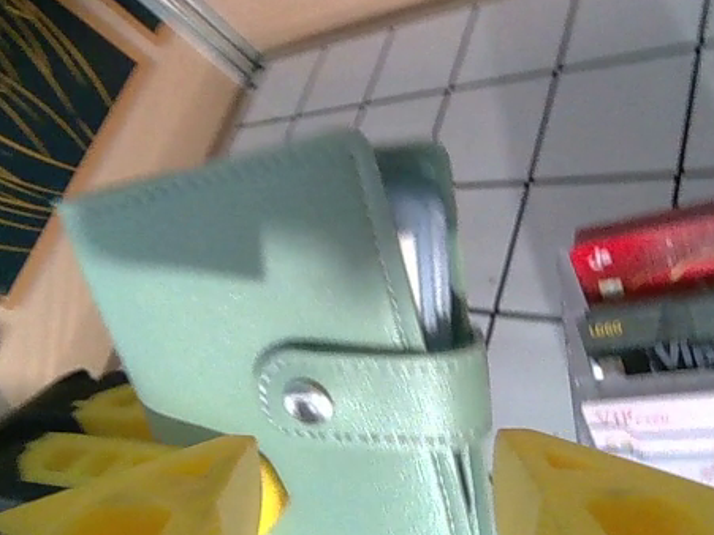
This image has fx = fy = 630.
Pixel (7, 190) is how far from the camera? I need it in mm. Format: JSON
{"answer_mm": 646}
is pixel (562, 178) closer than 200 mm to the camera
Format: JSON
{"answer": false}
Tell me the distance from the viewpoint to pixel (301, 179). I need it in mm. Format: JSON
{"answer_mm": 113}
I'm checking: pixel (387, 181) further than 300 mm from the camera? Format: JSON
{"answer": false}
